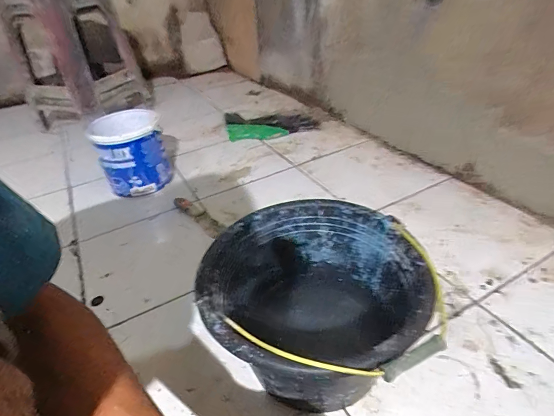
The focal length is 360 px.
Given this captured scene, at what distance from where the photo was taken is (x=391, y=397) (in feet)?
1.665

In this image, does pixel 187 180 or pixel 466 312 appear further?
pixel 187 180

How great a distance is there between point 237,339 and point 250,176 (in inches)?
26.91

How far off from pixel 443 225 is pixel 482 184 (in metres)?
0.218

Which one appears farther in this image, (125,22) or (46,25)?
(125,22)

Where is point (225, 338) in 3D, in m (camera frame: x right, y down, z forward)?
(-0.056, 0.142, 0.397)

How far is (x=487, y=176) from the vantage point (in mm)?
888

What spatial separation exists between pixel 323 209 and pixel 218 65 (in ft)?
6.568

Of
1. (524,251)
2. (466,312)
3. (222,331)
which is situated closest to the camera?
(222,331)

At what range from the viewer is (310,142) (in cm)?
118.9

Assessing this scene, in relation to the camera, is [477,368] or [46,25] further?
[46,25]

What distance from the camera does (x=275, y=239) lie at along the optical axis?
60.9cm

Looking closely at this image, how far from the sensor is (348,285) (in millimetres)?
608

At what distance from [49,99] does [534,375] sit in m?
1.669

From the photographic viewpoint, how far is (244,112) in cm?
151.5

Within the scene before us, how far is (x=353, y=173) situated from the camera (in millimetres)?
1024

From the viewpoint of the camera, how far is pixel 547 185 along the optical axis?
772 mm

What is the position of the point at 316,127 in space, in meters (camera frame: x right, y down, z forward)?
(0.137, -0.277, 1.259)

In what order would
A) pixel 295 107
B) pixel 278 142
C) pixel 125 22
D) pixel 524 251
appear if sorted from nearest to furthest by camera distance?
pixel 524 251 → pixel 278 142 → pixel 295 107 → pixel 125 22

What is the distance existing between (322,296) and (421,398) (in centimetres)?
20.2

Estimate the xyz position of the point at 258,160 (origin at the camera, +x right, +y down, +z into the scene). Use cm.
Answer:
(-5.8, -14.6, 111.3)

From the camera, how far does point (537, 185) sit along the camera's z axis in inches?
31.31

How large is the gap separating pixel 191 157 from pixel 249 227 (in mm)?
690
